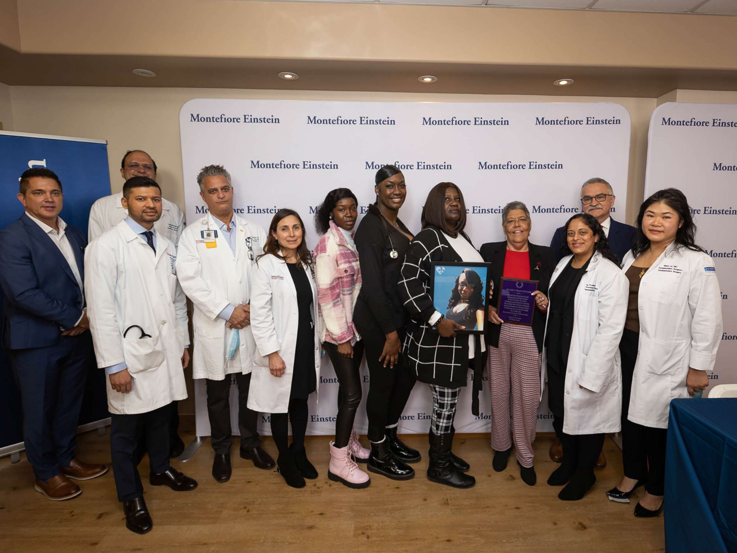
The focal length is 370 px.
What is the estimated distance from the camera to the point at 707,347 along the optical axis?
79.5 inches

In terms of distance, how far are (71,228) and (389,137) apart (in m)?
2.36

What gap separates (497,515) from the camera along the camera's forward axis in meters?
2.26

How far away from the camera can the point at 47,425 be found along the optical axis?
2.35 m

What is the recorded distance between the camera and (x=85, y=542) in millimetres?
2046

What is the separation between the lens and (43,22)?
257 centimetres

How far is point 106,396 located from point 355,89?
3.29 meters

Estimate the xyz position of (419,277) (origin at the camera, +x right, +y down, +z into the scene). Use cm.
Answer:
(30, 1, 226)

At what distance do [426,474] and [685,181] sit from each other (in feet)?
10.4

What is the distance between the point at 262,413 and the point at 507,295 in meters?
2.04

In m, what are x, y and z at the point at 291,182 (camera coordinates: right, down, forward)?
(-0.61, -0.74, 2.93)

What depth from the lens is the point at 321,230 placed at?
8.58 feet

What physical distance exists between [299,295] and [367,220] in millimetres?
633

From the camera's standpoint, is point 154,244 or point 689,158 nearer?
point 154,244

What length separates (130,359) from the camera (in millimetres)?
2031

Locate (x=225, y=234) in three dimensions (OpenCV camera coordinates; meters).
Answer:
(-0.97, -0.28, 2.52)

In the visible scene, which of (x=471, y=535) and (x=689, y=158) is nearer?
(x=471, y=535)

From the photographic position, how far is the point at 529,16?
9.29 ft

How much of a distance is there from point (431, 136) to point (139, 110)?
259 centimetres

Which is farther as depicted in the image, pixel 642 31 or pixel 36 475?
pixel 642 31

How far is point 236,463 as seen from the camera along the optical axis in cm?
275
